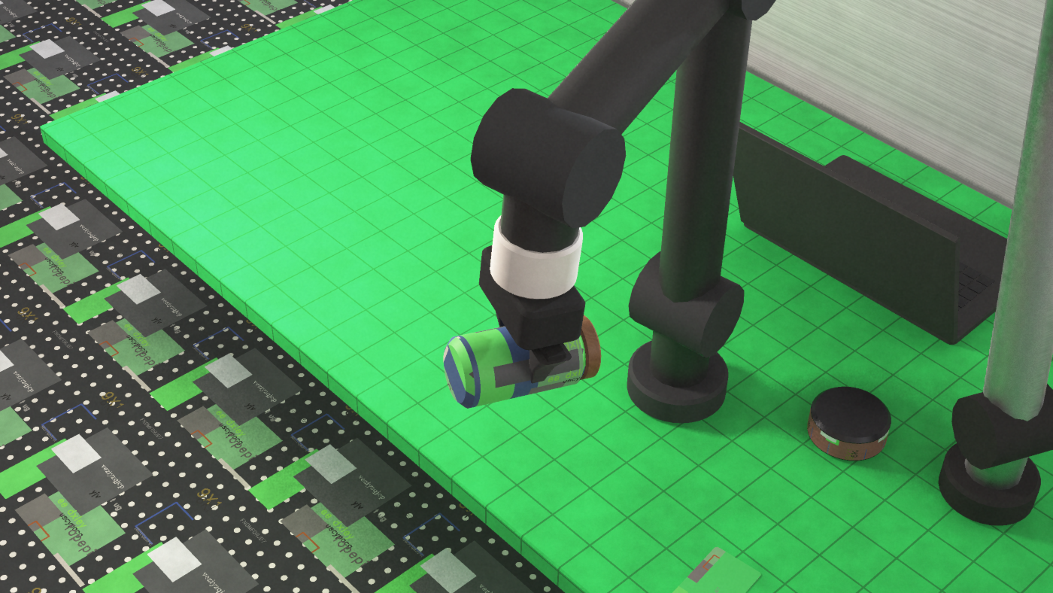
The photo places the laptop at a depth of 5 ft.
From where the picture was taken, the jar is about 4 ft away.
